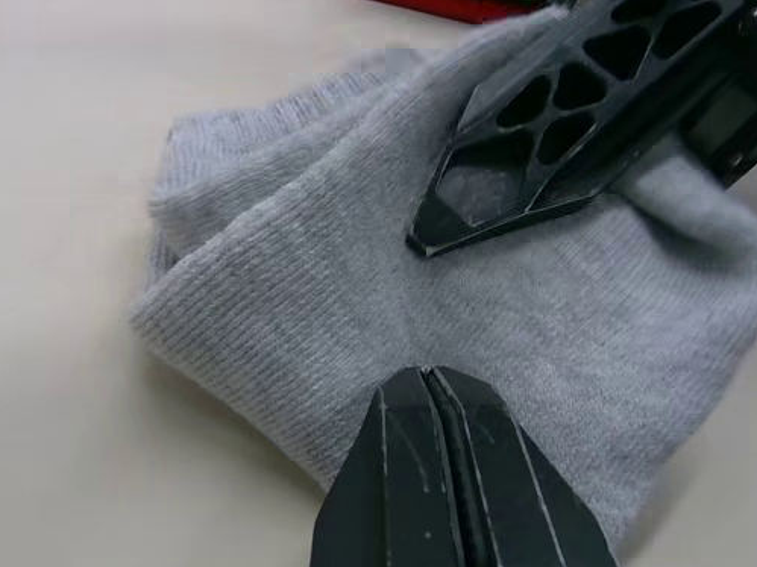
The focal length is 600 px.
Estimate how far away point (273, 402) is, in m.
0.091
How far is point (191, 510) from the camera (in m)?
0.094
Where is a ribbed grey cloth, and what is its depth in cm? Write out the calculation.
Position in the image: (609, 317)
Endpoints: (263, 108), (683, 440)
Size in pixels = √((683 − 263)² + (440 − 108)²) = 535 px
Real size ≈ 10.5 cm
Distance from the camera = focal length × real size ÷ size in pixels = 600 × 10.5 ÷ 535 = 11.8 cm
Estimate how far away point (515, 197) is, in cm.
11.3
